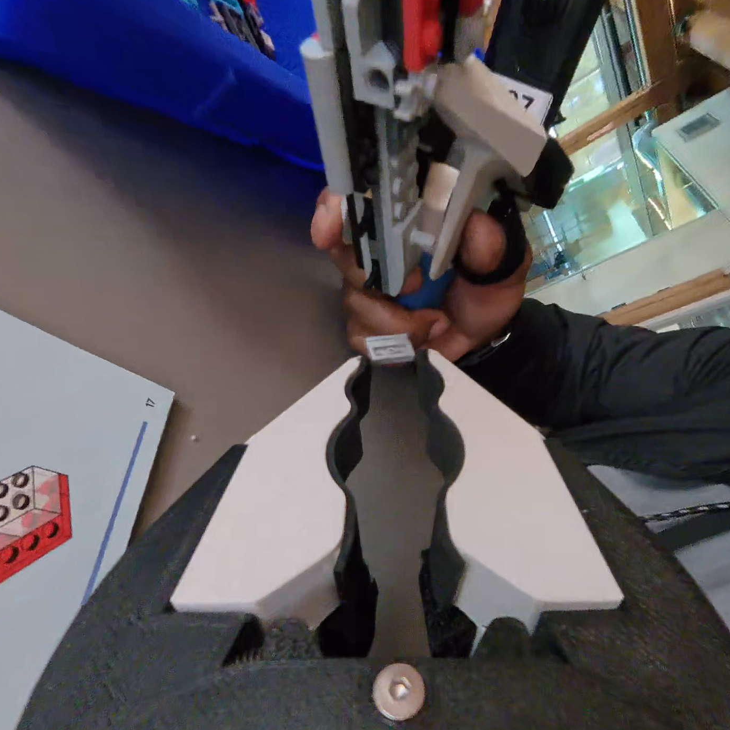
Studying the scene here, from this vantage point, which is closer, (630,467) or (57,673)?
(57,673)

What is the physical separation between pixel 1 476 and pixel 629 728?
0.13 m

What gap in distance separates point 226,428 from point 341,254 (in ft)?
0.30

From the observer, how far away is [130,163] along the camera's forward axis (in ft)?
0.56

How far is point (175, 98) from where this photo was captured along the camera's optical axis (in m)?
0.16

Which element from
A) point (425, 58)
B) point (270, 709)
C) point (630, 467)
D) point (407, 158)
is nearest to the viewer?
point (270, 709)

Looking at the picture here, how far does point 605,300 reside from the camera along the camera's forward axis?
4.75m

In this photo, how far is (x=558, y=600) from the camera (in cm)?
5.8

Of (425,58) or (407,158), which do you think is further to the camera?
(407,158)

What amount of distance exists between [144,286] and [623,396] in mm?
408

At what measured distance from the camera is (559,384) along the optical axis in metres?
0.41

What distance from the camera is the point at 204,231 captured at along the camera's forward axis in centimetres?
19.0

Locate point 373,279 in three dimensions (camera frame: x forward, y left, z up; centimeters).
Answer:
(15.6, -0.4, 3.0)

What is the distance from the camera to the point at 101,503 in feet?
0.38

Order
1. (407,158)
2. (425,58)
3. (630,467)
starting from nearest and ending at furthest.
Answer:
(425,58), (407,158), (630,467)

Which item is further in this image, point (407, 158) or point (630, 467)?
point (630, 467)

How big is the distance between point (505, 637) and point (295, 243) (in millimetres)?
224

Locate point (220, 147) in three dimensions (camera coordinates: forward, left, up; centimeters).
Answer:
(22.1, 6.7, 10.2)

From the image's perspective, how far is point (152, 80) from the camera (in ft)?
0.48

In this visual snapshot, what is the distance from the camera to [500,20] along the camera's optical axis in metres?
0.21

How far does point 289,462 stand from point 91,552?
61mm

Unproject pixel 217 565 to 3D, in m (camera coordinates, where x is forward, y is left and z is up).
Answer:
(0.068, 0.024, -0.033)

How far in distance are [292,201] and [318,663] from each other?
0.25 m
